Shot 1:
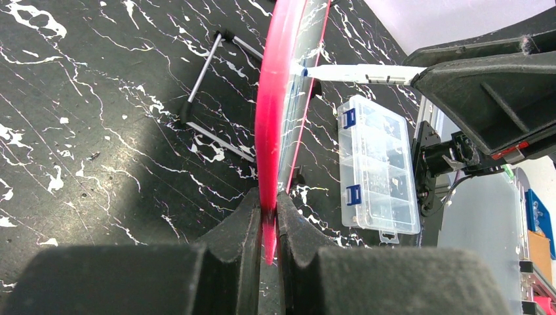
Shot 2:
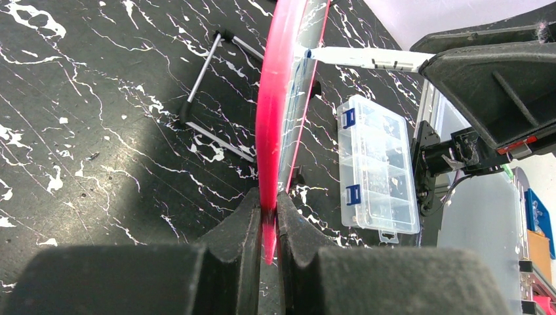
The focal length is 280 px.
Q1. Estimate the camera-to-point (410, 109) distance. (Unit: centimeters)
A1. Roughly 61.8 centimetres from the viewpoint.

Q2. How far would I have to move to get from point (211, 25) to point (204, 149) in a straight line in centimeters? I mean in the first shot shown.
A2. Around 16.9 centimetres, point to point.

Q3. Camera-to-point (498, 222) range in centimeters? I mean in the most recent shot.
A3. Point (498, 222) sits about 74.3 centimetres away.

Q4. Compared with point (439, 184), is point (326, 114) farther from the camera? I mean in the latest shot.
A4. nope

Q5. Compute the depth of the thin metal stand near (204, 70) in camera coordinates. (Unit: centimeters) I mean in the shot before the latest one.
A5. Around 33.5 centimetres.

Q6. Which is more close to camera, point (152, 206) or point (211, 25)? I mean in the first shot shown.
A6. Point (152, 206) is in front.

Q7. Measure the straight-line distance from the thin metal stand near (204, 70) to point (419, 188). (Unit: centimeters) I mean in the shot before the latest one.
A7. roughly 43.6 centimetres

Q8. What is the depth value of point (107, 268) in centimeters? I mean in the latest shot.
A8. That's 3.2 centimetres.

